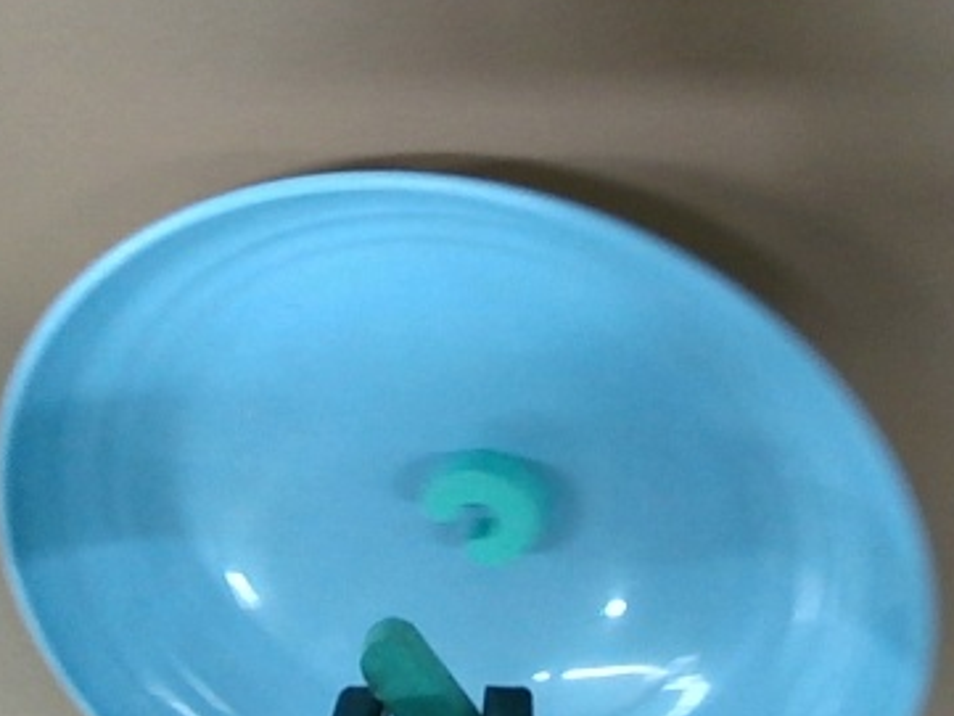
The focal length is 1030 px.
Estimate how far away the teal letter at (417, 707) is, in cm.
15.1
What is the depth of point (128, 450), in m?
0.228
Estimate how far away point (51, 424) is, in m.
0.218
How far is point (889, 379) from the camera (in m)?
0.196
